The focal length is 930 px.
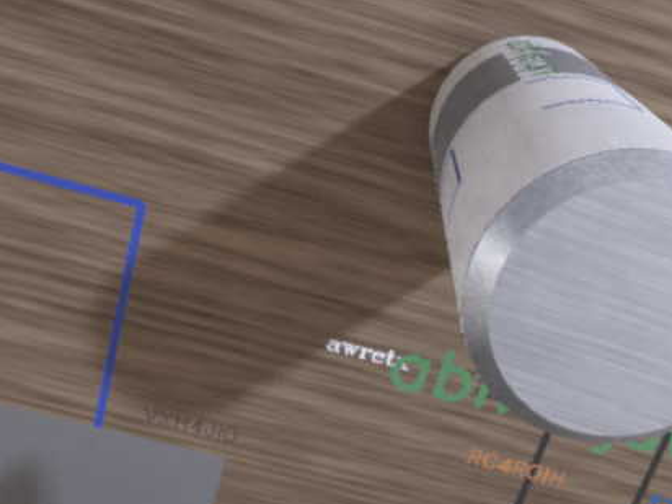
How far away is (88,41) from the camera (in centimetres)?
27.0

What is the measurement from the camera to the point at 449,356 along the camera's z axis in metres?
0.30

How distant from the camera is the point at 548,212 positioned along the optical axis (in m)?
0.14

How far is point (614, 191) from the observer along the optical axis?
139mm

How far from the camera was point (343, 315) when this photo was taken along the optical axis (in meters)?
0.30

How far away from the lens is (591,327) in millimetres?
147

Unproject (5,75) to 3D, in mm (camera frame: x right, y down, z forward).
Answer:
(-94, -50, 274)

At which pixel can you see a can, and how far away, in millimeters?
(594, 248), 142 millimeters

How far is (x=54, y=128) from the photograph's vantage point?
27.9 cm

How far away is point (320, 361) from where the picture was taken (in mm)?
302

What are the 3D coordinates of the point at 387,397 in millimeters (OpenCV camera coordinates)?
(17, 48, 306)
